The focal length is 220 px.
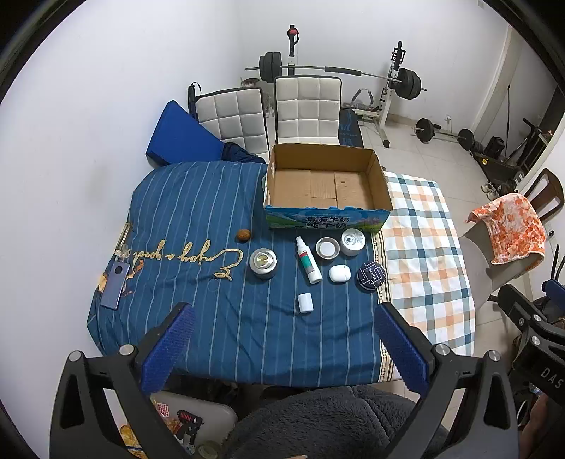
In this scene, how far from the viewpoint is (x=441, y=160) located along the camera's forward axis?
1786 millimetres

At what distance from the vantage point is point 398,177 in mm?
689

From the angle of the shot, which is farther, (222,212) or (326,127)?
(326,127)

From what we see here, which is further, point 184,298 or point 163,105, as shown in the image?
point 163,105

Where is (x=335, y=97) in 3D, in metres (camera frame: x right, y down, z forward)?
(0.298, -0.820, 1.030)

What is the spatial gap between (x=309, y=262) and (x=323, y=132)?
1.024 meters

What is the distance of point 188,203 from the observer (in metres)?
0.633

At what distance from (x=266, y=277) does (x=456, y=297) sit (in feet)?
1.859

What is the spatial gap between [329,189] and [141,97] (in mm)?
779

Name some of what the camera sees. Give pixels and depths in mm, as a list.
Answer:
- flat blue phone-like slab [115, 285]: 485 mm
- grey round tin [263, 263]: 511 mm
- empty open cardboard box [381, 187]: 564 mm

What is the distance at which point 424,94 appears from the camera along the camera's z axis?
64.61 inches

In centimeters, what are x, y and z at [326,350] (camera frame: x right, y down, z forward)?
(9.8, 25.4, 44.7)

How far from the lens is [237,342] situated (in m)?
0.458

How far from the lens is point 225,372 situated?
1.382 ft

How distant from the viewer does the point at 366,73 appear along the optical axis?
142.8 centimetres

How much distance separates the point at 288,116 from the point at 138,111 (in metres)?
0.857

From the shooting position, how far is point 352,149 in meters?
0.616
